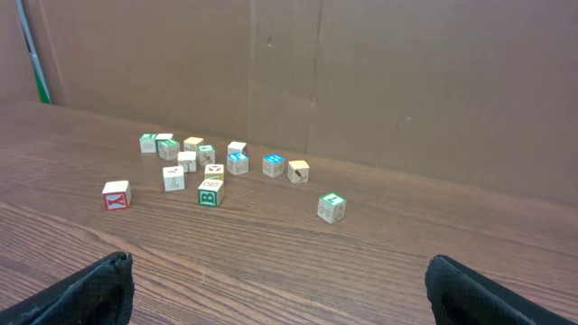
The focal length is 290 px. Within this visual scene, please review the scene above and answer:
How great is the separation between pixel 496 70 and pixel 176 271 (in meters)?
0.571

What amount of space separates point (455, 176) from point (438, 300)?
563 millimetres

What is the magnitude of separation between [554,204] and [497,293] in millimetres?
628

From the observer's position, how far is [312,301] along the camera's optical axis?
30.3 cm

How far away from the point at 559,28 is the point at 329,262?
0.493 metres

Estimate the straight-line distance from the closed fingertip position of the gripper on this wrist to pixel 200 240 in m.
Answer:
0.309

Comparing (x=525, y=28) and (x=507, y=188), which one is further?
(x=507, y=188)

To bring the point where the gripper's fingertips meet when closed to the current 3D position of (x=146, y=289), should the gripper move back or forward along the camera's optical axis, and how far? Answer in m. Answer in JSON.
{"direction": "forward", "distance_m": 0.207}

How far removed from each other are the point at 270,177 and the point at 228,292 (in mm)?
260

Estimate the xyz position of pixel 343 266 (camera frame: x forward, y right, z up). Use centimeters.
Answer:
(35.1, 6.9, -12.7)

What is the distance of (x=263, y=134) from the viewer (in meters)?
0.680

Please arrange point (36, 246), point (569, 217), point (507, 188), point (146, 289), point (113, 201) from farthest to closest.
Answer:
point (507, 188) → point (569, 217) → point (113, 201) → point (36, 246) → point (146, 289)

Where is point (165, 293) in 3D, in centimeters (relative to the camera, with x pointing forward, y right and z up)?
(29.9, -12.4, -13.6)

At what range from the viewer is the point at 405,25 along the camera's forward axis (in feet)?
1.654

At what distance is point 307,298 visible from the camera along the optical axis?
1.004 ft

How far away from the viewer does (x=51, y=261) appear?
327 mm

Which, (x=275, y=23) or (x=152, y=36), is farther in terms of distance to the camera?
(x=152, y=36)

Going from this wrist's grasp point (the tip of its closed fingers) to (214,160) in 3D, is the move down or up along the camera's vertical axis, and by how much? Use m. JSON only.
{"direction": "up", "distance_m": 0.037}

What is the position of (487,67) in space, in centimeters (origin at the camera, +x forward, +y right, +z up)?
(48.8, 33.8, 15.9)

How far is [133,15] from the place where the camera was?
27.29 inches

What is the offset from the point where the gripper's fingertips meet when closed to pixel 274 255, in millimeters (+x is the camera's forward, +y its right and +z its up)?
(264, -15, -81)

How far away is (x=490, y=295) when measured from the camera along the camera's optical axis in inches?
2.65

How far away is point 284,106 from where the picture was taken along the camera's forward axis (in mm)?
637

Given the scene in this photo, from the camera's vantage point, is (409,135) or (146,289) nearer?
(146,289)

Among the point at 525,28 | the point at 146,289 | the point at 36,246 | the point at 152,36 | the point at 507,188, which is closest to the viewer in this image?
the point at 146,289

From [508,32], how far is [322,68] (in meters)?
0.306

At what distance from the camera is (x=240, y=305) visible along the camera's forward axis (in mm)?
293
